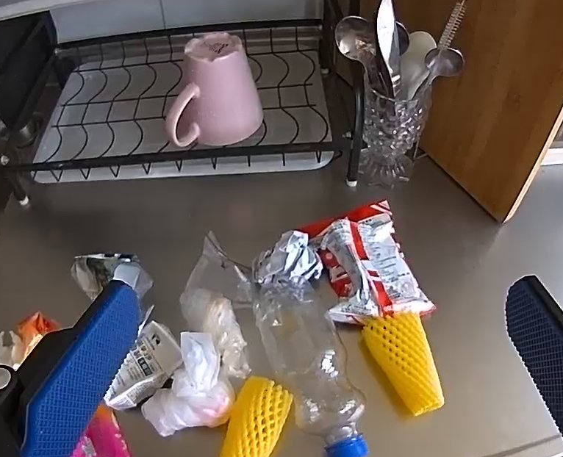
- What is the distance between the camera and the red snack bag at [368, 263]?
- 0.408 meters.
- What is the distance between the camera and the point at [312, 211]?
- 0.483 meters.
- What is the distance between the camera and the point at [301, 154]?
- 0.482 meters.
- What is the distance between the camera and the point at [90, 207]?
- 0.495 meters.
- What is the distance between the camera and the point at [214, 382]?
- 0.345 meters.
- What is the distance between the camera and the point at [230, 310]?
- 0.381 meters.
